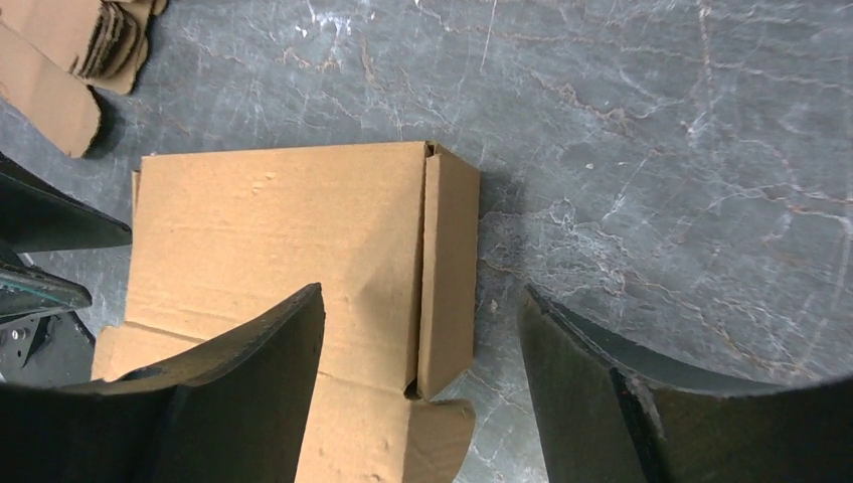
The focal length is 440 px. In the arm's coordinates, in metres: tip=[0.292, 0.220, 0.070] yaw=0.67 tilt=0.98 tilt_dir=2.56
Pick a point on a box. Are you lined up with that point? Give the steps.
Box: pixel (347, 216)
Spot straight below the gripper: (431, 289)
Gap right in the image ~ -0.034 m
Gap up in the image ~ 0.027 m
Image right, in the arm's axes = (cos(yaw), sin(yaw)) = (cos(0.67), sin(0.67)) = (0.784, 0.621)
Image up, in the arm's axes = (-sin(yaw), cos(yaw)) = (-0.621, 0.784)
Move = gap right * image right + gap up * image up = -0.034 * (0.784, 0.621) + 0.027 * (-0.621, 0.784) = (-0.043, 0.000) m
Goal = tip + move = (0.292, 0.220) + (-0.043, 0.000) = (0.249, 0.220) m
Distance to move = sqrt((-0.043)**2 + 0.000**2) = 0.043 m
Lined up (within 0.02 m)? 0.043 >= 0.02, so no
